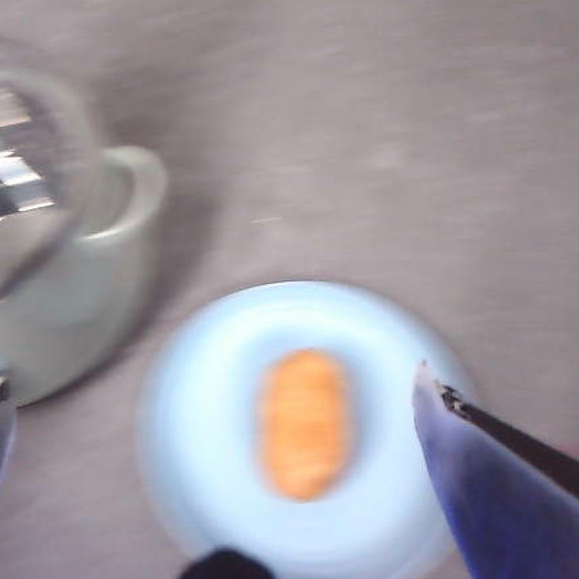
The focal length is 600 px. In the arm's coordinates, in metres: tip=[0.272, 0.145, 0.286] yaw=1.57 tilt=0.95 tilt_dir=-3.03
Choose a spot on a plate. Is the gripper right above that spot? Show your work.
Plate: at (207, 483)
Spot straight below the gripper: (278, 568)
Gap right in the image ≈ -0.043 m
Gap up in the image ≈ 0.049 m
Image right, in the arm's axes = (cos(yaw), sin(yaw)) = (cos(1.57), sin(1.57)) = (0.001, 1.000)
Image up, in the arm's axes = (-sin(yaw), cos(yaw)) = (-1.000, 0.001)
Move = gap right × image right + gap up × image up = -0.043 × (0.001, 1.000) + 0.049 × (-1.000, 0.001) = (-0.049, -0.043) m
New position = tip + move = (0.272, 0.145) + (-0.049, -0.043) = (0.223, 0.102) m
Distance to move = √((-0.049)² + (-0.043)²) = 0.065 m
Lined up (within 0.02 m)? 0.065 ≥ 0.02, so no
